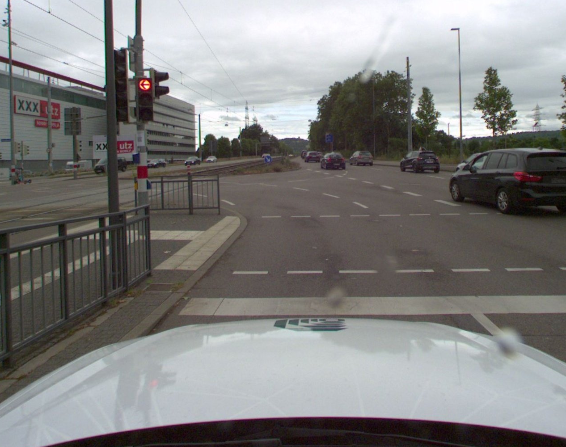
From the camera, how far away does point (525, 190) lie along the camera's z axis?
959 centimetres

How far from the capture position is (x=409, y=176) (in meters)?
25.7

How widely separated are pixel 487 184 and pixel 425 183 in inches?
380

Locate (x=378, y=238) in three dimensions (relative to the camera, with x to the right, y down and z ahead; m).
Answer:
(1.73, 0.25, 7.91)

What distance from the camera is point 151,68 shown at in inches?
317

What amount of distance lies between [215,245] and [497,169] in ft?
24.7

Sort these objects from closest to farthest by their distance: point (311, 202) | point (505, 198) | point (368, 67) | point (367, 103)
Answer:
1. point (505, 198)
2. point (311, 202)
3. point (367, 103)
4. point (368, 67)

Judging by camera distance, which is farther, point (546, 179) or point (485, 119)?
point (485, 119)

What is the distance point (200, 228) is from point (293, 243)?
2.45m

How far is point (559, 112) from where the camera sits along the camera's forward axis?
24598 mm

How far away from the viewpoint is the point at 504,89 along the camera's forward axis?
3318cm

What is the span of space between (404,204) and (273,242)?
241 inches

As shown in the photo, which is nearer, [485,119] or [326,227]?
[326,227]

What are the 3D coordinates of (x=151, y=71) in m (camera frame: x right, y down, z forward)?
(-2.51, -2.86, 8.08)

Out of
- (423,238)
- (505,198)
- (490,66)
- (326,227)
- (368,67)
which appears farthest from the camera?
(368,67)

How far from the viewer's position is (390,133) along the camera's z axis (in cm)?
6304

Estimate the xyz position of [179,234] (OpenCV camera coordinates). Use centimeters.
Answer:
(-199, 19, 864)

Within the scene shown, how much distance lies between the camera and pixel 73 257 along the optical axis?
404 centimetres

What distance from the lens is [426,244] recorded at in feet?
24.1

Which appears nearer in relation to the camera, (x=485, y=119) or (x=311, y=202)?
(x=311, y=202)

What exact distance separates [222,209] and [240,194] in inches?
206

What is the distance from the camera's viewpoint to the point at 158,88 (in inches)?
316

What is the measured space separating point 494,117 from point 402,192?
23.0 metres
